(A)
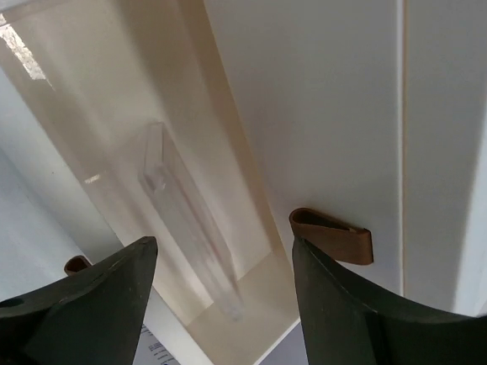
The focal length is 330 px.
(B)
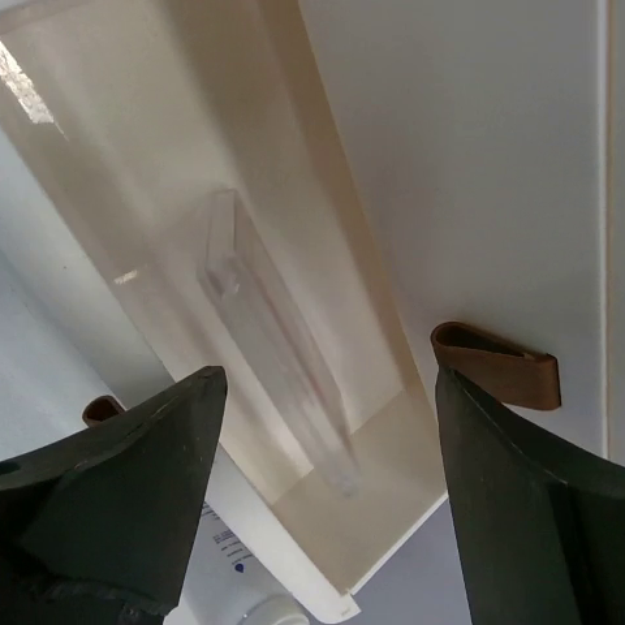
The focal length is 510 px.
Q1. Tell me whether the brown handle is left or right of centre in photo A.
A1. Right

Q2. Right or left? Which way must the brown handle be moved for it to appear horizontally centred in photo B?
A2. Left

